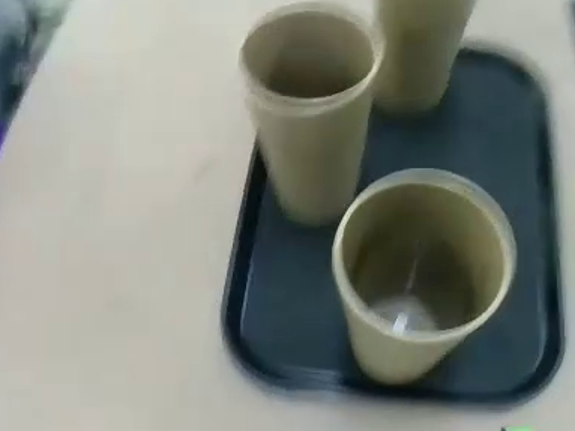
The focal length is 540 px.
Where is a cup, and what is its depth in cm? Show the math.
Location: (313, 54)
Edge pixels: (247, 100), (367, 123)
Apparent size = sqrt((367 - 247)^2 + (123 - 100)^2) = 122 px
Actual size: about 7.1 cm
Distance = focal length * actual size / apparent size = 540 * 7.1 / 122 = 31.4 cm
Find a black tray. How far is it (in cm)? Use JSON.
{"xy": [485, 132], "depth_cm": 47.3}
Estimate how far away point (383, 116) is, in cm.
47.0
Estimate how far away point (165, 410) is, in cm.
37.6
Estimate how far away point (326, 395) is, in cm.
38.7
